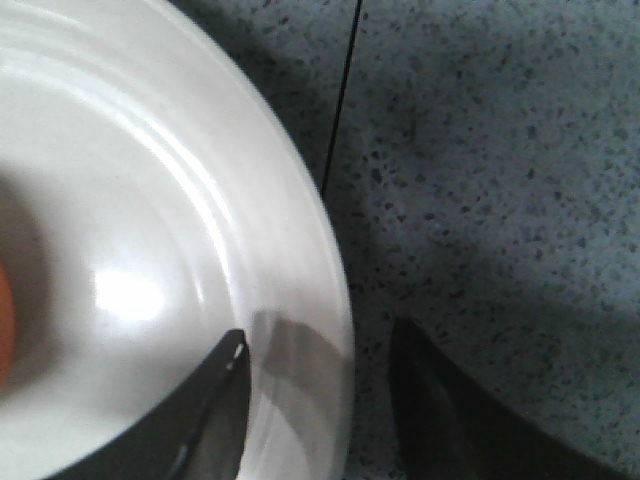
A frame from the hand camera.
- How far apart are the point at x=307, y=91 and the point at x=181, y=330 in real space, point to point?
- 2.9 in
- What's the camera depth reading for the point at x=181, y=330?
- 5.3 in
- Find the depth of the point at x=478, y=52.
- 5.3 in
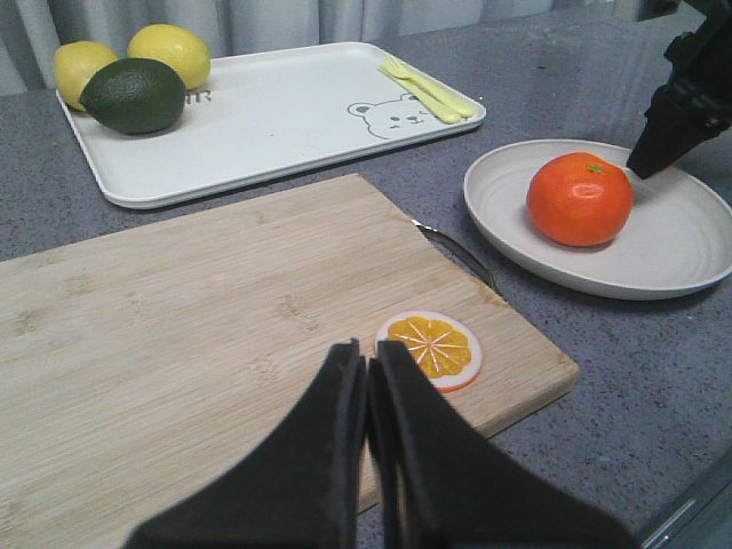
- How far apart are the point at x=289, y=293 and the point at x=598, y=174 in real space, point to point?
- 9.2 in
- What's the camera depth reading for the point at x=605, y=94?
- 26.7 in
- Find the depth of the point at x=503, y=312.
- 13.3 in
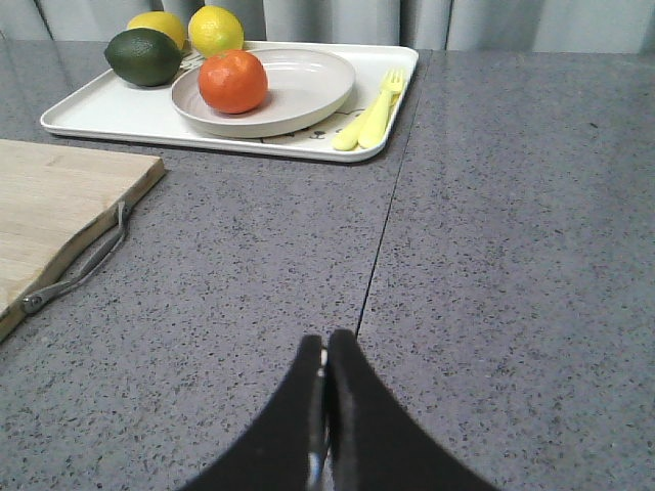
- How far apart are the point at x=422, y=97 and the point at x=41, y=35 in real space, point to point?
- 24.7 in
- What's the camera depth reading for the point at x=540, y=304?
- 12.4 in
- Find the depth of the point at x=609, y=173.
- 16.6 in
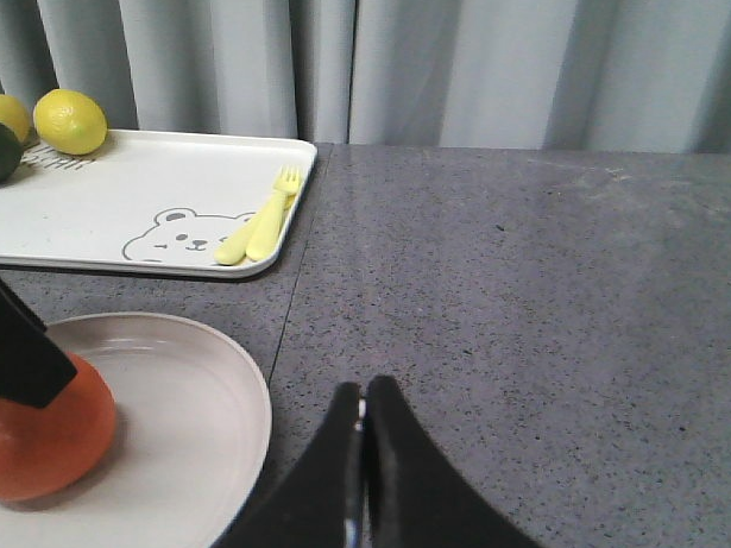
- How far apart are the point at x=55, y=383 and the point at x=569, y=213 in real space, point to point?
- 17.9 in
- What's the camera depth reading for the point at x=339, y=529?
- 2.6 in
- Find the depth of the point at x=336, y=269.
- 18.2 in
